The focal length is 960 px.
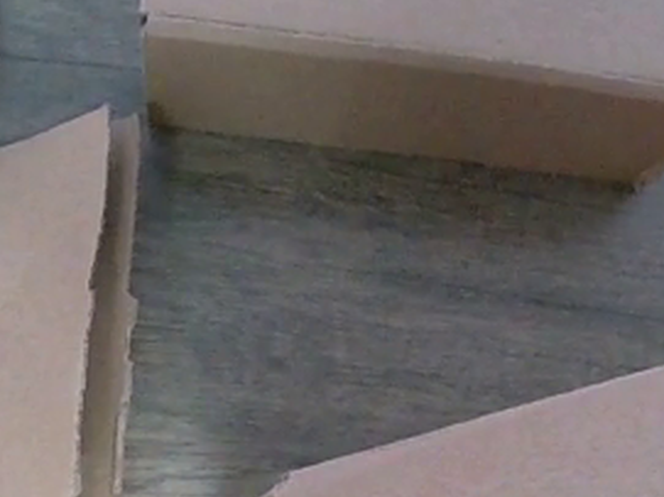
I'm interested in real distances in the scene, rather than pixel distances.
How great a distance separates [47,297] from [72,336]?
0.020m

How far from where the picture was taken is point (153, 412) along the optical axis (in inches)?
12.03

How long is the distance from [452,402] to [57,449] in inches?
5.22

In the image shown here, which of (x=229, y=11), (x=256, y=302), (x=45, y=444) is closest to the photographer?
(x=45, y=444)

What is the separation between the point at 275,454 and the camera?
0.307 metres

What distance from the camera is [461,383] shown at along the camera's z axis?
0.323 meters

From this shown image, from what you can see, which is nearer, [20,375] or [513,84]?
[20,375]

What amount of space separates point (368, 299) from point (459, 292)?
32 mm

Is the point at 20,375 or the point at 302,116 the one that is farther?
the point at 302,116

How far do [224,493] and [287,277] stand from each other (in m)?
0.075

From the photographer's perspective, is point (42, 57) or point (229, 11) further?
point (42, 57)

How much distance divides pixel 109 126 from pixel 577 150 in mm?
158

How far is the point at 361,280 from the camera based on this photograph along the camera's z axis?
1.084ft

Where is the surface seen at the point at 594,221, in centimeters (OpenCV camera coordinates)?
(9.5, -0.9, 35.1)

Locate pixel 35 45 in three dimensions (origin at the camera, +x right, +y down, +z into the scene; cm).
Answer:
(-10.3, -7.0, 34.0)

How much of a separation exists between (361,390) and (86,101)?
0.137 metres

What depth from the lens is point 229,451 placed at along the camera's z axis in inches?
12.00

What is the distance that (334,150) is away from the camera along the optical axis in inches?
13.57

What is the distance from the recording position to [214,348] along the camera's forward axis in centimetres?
31.5

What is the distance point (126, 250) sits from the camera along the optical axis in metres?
0.284

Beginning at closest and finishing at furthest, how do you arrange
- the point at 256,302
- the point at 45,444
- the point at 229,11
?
1. the point at 45,444
2. the point at 229,11
3. the point at 256,302

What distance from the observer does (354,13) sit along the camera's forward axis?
0.958 ft

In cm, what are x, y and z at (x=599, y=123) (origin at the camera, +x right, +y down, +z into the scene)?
(8.7, -4.0, 31.5)
